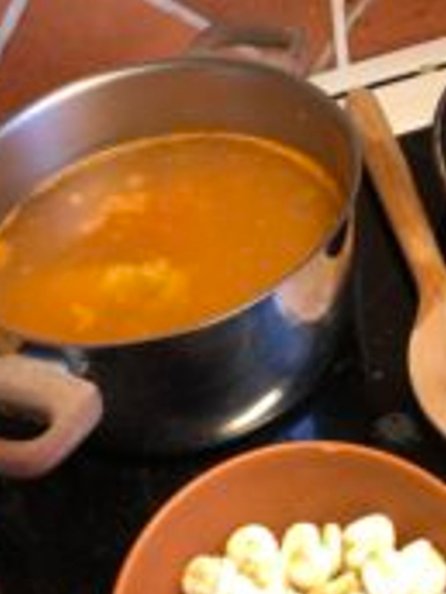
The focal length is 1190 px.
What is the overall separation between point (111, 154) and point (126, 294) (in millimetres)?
112

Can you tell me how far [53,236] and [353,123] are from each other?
0.56 ft

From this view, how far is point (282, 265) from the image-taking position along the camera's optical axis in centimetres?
59

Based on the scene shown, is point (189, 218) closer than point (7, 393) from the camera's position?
No

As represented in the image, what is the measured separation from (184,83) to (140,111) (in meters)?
0.03

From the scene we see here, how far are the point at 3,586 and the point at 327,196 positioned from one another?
26 cm

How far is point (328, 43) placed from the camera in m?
0.77

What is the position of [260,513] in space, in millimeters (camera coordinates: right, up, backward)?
(17, -95, -518)

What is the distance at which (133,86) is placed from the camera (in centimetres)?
66

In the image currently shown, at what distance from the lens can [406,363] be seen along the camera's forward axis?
2.01ft

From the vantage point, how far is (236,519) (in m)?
0.51

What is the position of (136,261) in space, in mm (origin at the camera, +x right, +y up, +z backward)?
(-45, 18, -613)

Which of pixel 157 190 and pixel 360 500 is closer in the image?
pixel 360 500

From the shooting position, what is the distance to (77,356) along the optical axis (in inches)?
19.6

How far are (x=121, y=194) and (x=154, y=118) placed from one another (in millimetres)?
48

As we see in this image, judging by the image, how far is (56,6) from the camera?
27.3 inches

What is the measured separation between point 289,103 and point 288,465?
0.21 metres

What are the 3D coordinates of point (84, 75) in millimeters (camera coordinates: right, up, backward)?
(-82, 131, -710)

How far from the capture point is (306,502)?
0.52m

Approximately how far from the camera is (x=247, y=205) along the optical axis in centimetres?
63
